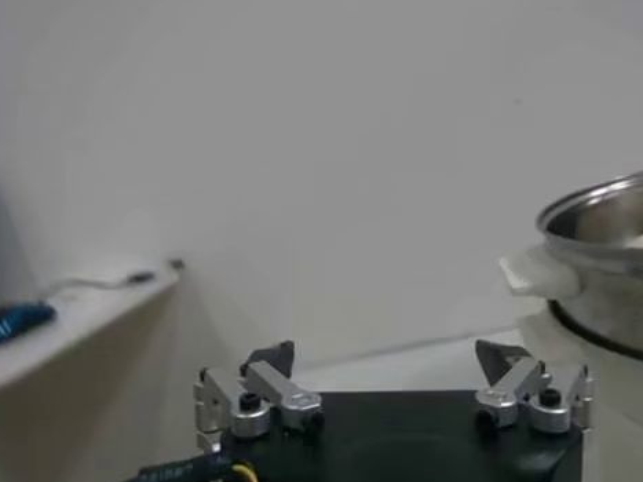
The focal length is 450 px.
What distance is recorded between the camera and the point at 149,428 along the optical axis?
0.818 m

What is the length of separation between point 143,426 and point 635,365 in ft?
2.595

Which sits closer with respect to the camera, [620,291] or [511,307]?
[620,291]

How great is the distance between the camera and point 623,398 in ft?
0.949

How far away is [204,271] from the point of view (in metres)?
0.742

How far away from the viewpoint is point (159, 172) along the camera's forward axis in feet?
2.371

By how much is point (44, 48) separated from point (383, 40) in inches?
20.06

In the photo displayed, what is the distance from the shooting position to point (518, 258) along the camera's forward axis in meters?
0.356

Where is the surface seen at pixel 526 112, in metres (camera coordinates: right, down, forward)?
(0.280, -0.176, 0.593)

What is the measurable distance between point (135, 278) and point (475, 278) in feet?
1.660

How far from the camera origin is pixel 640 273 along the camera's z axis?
24.4 cm

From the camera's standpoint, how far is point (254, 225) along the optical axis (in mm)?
710

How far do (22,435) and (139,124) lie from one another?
612mm

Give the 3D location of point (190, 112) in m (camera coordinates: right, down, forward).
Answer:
(-0.192, -0.191, 0.690)

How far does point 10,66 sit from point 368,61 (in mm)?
550

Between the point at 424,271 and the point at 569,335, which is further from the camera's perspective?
the point at 424,271

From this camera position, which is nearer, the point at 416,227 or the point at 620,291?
the point at 620,291

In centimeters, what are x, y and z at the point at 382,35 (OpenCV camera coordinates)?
(8.3, -27.9, 60.9)

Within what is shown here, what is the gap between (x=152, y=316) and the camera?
77.4 cm

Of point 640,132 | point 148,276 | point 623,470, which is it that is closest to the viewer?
point 623,470

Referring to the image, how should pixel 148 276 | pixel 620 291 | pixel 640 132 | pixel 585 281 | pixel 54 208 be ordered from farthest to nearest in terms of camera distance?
pixel 54 208 > pixel 148 276 > pixel 640 132 > pixel 585 281 > pixel 620 291

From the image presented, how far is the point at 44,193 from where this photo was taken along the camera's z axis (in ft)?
2.523

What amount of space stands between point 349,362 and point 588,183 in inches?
17.34
